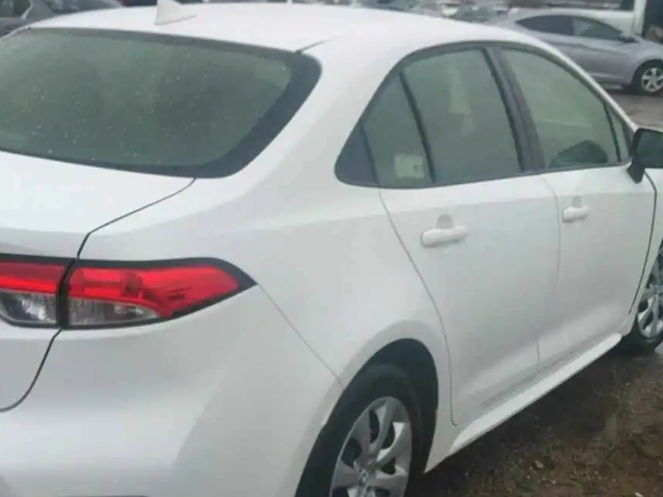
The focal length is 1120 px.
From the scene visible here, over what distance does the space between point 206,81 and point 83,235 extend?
0.91 metres

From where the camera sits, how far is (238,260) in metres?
2.56

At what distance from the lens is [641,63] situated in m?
20.6

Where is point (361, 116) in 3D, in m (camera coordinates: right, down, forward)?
(0.08, -0.36, 3.13)

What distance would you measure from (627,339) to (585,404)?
61 centimetres

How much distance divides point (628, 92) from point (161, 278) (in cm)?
1983

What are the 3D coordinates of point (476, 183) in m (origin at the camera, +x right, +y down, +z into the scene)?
(0.44, -0.20, 3.56)

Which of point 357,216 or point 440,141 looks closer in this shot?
point 357,216

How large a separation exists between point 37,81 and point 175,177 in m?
0.84

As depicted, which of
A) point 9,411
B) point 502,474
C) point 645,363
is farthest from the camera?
point 645,363

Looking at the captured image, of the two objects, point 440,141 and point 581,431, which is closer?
point 440,141

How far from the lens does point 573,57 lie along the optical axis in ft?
70.3

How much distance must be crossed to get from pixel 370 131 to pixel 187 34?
68cm

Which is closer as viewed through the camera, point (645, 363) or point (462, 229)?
point (462, 229)

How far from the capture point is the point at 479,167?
3.63 metres

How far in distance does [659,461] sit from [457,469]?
0.83 metres

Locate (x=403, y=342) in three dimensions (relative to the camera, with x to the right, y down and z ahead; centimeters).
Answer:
(20, 26, 309)

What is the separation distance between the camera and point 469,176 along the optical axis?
356 cm

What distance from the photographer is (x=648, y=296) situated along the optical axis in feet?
17.7

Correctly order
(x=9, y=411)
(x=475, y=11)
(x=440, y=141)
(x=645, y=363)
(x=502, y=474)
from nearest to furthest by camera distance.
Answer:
1. (x=9, y=411)
2. (x=440, y=141)
3. (x=502, y=474)
4. (x=645, y=363)
5. (x=475, y=11)

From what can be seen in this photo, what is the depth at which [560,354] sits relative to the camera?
13.8ft

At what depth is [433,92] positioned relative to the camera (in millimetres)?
3537

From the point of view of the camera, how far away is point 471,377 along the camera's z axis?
3.56 m
